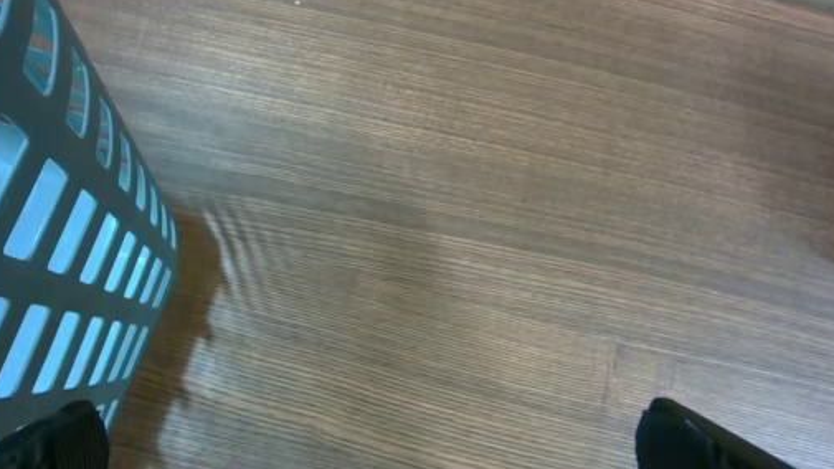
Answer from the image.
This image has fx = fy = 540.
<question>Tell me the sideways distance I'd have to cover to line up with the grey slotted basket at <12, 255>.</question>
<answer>left: 9.4 cm</answer>
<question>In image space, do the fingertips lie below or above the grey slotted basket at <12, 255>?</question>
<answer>below</answer>
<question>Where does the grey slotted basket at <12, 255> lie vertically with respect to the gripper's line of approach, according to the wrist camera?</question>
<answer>up: 0.7 cm</answer>
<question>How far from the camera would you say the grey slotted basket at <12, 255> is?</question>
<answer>14.0 cm</answer>
